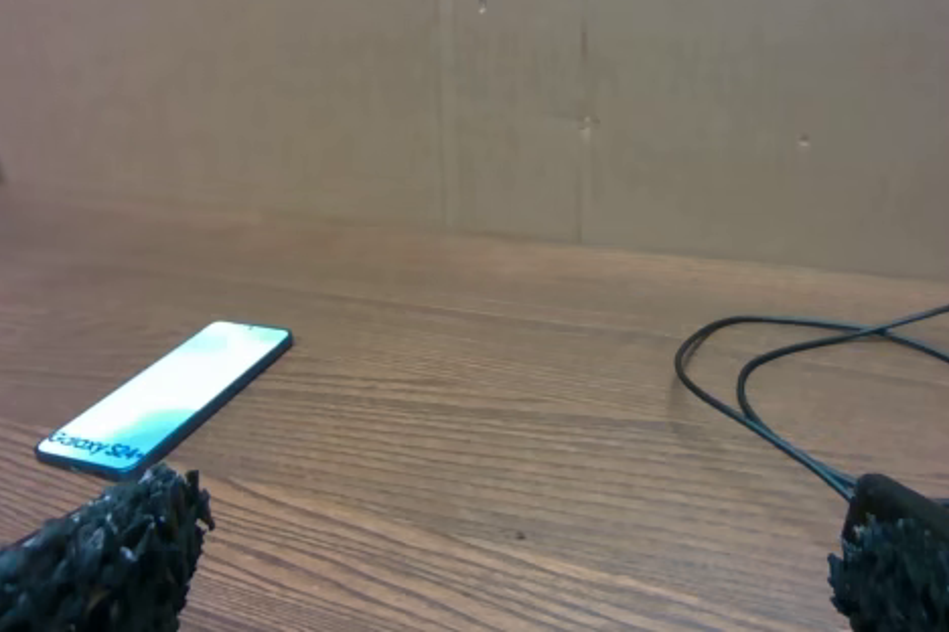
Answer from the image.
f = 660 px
the phone lateral displacement from the gripper axis	Left: 244 mm.
forward distance from fingertips along the tool axis to the phone	247 mm.
